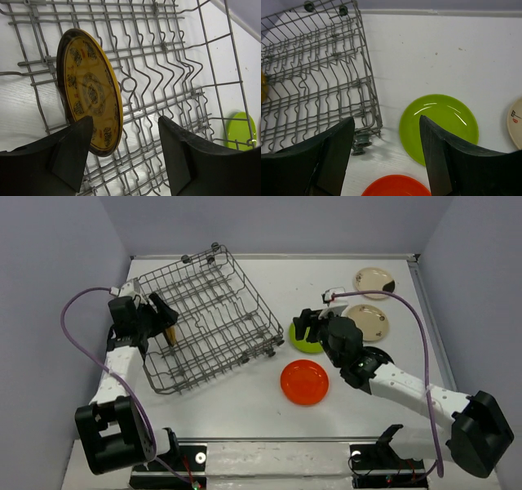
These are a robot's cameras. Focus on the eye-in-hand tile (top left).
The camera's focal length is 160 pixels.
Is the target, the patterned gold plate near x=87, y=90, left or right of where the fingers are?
left
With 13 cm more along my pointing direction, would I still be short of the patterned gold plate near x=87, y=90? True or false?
false
